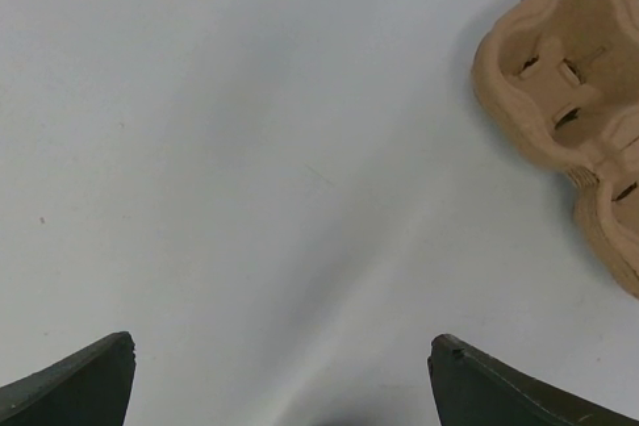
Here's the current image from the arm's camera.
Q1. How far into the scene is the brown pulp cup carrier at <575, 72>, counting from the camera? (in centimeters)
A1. Roughly 34.4 centimeters from the viewpoint.

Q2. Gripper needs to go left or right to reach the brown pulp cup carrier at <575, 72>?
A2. The answer is right.

